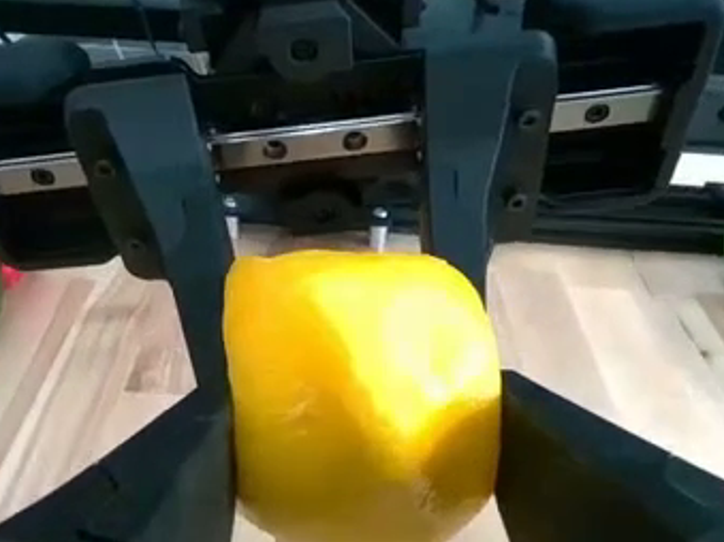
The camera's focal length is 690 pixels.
Seen from the camera, point 118,11 lies at a depth of 75.8 centimeters.
Seen from the camera, point 434,50 lies at a depth of 16.3 centimeters.
Seen from the camera, point 607,453 lies at a depth of 7.7 centimeters.
